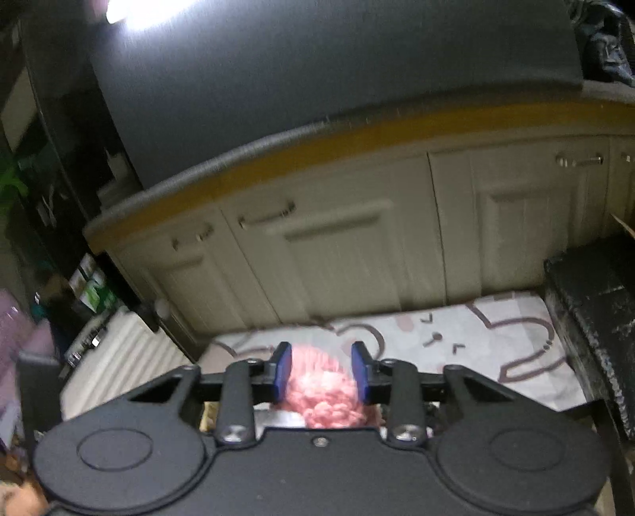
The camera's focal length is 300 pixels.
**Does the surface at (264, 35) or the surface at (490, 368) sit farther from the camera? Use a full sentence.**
From the camera's viewpoint, the farther of the surface at (264, 35) and the surface at (490, 368) is the surface at (490, 368).

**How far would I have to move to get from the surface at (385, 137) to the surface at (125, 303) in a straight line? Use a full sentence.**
The Euclidean distance from the surface at (385, 137) to the surface at (125, 303) measures 763 mm.

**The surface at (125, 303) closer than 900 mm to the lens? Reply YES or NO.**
YES

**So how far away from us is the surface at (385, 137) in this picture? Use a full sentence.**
The distance between the lens and the surface at (385, 137) is 343 mm.

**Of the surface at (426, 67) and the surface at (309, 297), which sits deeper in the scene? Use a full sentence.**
Of the surface at (426, 67) and the surface at (309, 297), the more remote from the camera is the surface at (309, 297).

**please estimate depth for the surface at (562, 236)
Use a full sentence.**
Looking through the camera, the surface at (562, 236) is about 396 mm away.

